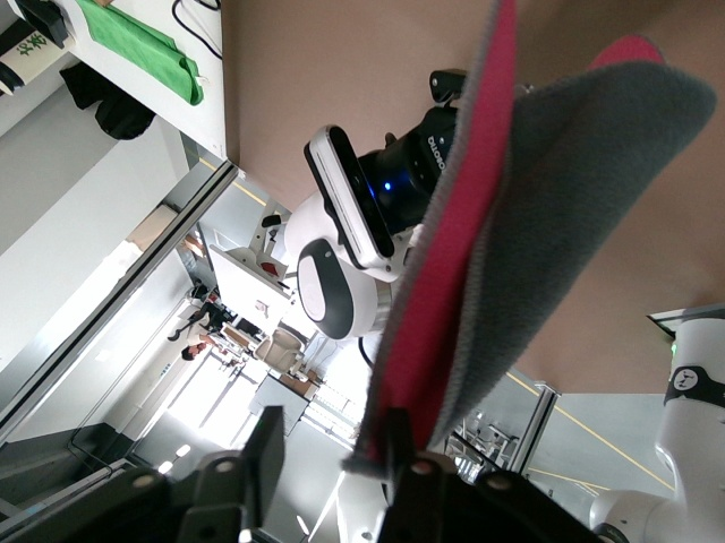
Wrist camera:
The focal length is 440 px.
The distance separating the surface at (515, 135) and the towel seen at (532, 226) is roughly 39 mm.
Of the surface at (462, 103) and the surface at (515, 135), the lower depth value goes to the surface at (462, 103).
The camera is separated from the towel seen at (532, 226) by 166 mm.
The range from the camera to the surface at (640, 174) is 176 mm.
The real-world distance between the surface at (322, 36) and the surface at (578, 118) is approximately 605 mm.
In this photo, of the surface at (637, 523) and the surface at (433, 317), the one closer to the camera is the surface at (433, 317).
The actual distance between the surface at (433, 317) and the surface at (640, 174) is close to 105 mm.
